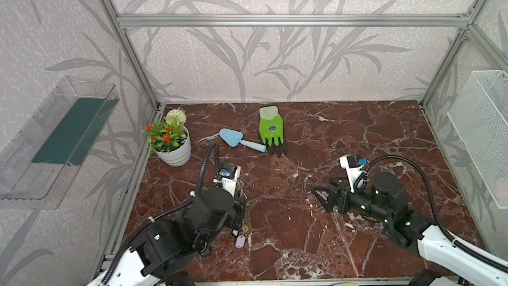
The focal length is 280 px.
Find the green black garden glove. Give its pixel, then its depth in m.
(271, 122), 1.155 m
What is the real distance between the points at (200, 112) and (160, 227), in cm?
75.3
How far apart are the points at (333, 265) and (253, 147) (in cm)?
48.3
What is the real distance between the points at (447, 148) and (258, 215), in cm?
79.4
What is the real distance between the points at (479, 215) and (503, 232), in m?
0.100
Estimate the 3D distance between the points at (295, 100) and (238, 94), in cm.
25.4
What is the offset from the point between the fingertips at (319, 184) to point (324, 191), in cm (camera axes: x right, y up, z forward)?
-0.2, 0.1, -9.1
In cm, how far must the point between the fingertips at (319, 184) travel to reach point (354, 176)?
11.0
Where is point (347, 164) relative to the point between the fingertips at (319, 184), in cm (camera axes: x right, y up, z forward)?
5.9, 6.4, -7.2
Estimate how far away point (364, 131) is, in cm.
113.4
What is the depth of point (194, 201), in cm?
50.2
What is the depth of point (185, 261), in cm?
49.2
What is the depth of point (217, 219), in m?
0.507
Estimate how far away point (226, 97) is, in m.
1.258
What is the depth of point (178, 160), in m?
0.987
